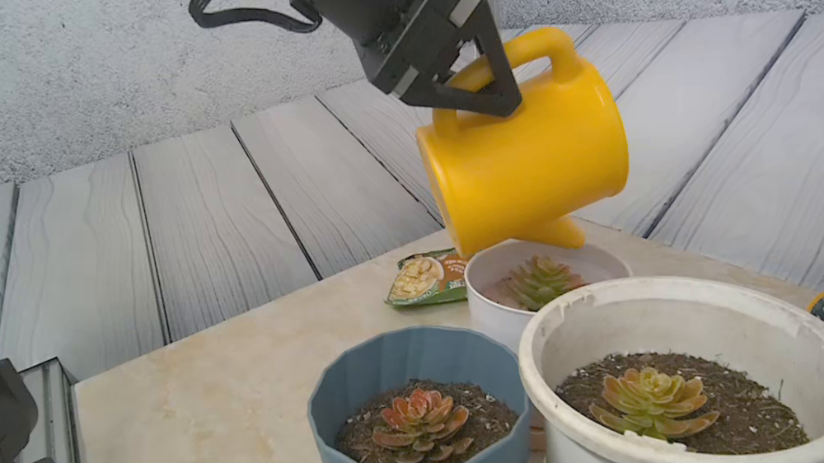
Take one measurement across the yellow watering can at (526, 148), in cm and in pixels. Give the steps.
Physical span ≈ 12.3 cm
Opposite edges: (430, 183), (619, 116)
Span in pixels = √((619 − 430)² + (183 − 116)²) = 201 px
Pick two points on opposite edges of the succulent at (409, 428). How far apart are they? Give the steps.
Physical span ≈ 5.9 cm
Opposite edges: (373, 435), (468, 417)
Span in pixels = √((468 − 373)² + (435 − 417)²) = 97 px
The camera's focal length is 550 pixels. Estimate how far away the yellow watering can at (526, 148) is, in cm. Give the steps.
Distance from the camera = focal length × physical span ÷ span in pixels = 550 × 12.3 ÷ 201 = 33.7 cm
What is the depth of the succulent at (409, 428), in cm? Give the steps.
Distance from the camera = focal length × physical span ÷ span in pixels = 550 × 5.9 ÷ 97 = 33.5 cm
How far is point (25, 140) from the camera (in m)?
0.805
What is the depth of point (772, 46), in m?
0.565
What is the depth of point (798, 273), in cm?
56.9
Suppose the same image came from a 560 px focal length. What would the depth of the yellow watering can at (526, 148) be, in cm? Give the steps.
Distance from the camera = focal length × physical span ÷ span in pixels = 560 × 12.3 ÷ 201 = 34.3 cm
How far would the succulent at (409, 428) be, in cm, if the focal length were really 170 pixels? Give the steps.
Distance from the camera = focal length × physical span ÷ span in pixels = 170 × 5.9 ÷ 97 = 10.3 cm
